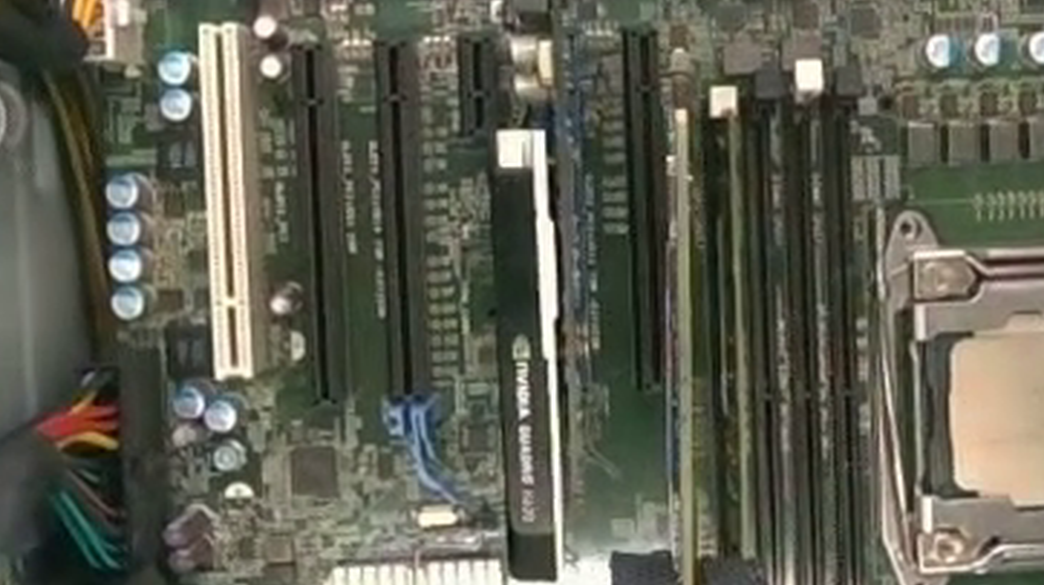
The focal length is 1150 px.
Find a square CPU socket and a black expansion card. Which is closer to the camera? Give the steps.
Square CPU socket: at (1033, 416), depth ≈ 28.8 cm
Black expansion card: at (532, 358), depth ≈ 22.1 cm
Comparison: 22.1 < 28.8
Answer: black expansion card
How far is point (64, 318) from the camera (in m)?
0.27
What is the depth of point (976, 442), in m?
0.29
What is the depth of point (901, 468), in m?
0.29
